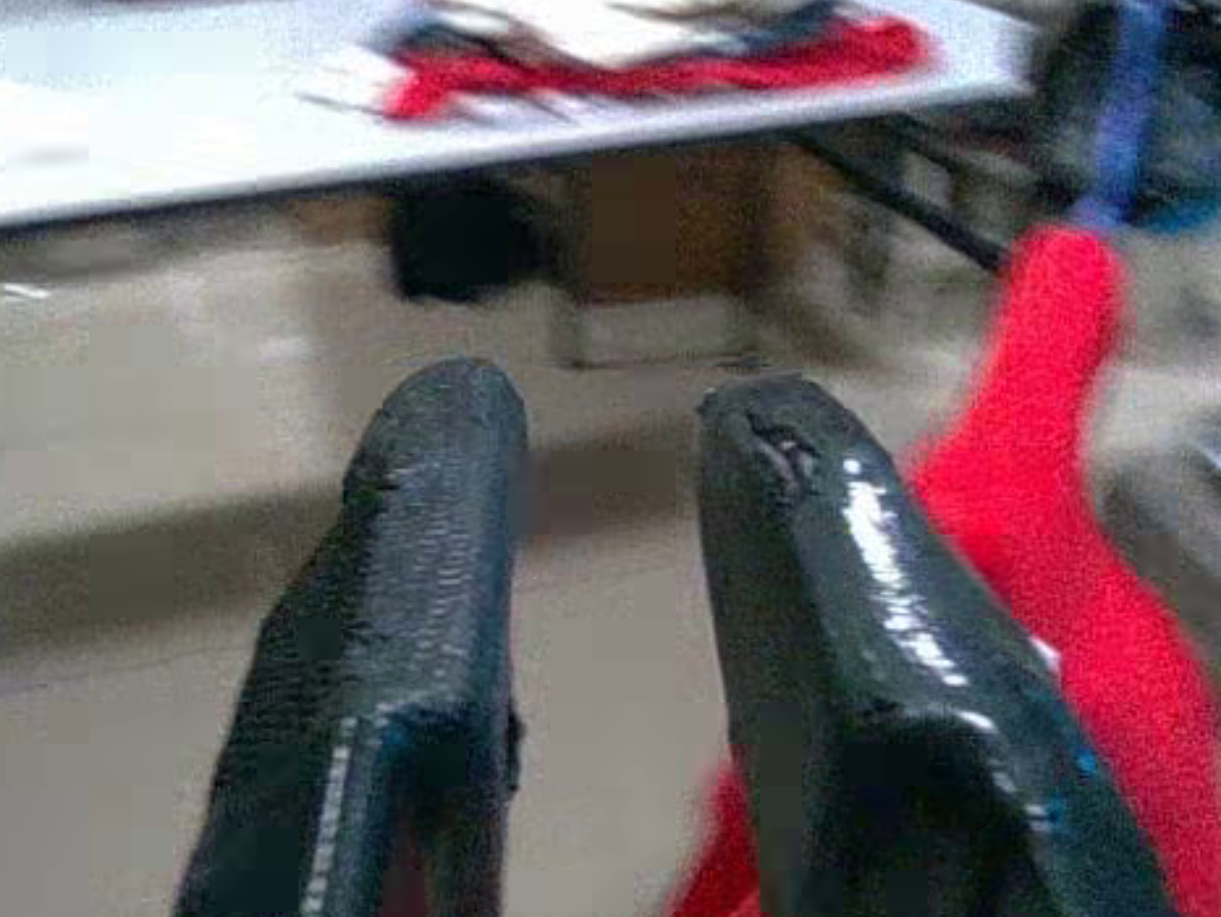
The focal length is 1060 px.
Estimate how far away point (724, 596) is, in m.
0.082
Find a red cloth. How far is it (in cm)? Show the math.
Position in the image: (879, 48)
Endpoints: (397, 87), (925, 49)
Span in the image = sqrt((925 - 397)^2 + (87 - 49)^2) = 529 px
Physical span ≈ 49.4 cm
Distance = focal length * physical span / span in the image = 1060 * 49.4 / 529 = 99.0 cm
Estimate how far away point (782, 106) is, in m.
0.924
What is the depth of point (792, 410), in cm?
8.2
